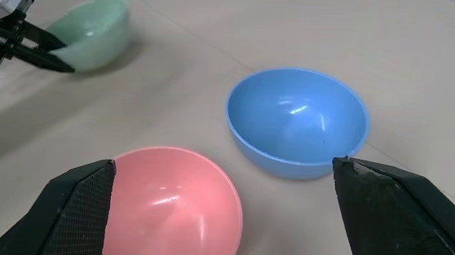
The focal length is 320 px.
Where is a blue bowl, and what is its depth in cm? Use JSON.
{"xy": [294, 119], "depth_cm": 35.7}
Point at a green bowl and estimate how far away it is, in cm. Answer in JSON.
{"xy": [104, 41], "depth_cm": 40.5}
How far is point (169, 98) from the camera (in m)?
0.404
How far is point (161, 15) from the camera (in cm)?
54.6
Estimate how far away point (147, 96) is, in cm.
40.6
